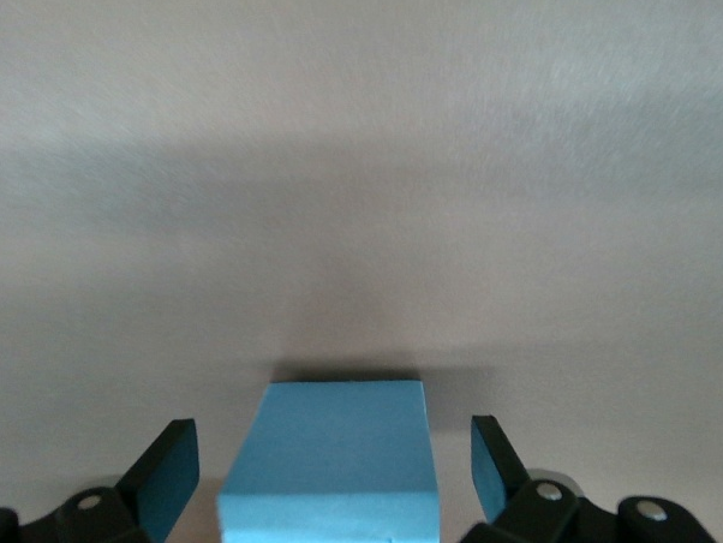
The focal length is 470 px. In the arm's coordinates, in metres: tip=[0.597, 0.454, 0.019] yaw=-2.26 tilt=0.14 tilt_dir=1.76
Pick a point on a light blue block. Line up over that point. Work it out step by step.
Light blue block: at (333, 471)
Where the gripper would land: (334, 425)
Error right in the picture ≈ 0.005 m
Error up in the picture ≈ 0.009 m (measured in the arm's xy plane; from this camera angle, the point appears below the landing spot)
Picture right, in the arm's axes = (cos(yaw), sin(yaw)) = (cos(-2.26), sin(-2.26)) = (-0.636, -0.772)
Picture up, in the arm's axes = (-sin(yaw), cos(yaw)) = (0.772, -0.636)
Move = error right * picture right + error up * picture up = 0.005 * (-0.636, -0.772) + 0.009 * (0.772, -0.636) = (0.004, -0.010) m
Target = tip + move = (0.597, 0.454) + (0.004, -0.010) = (0.601, 0.444) m
Distance to move = sqrt(0.004^2 + (-0.010)^2) = 0.011 m
Already lined up (within 0.02 m)? 0.011 < 0.02, so yes
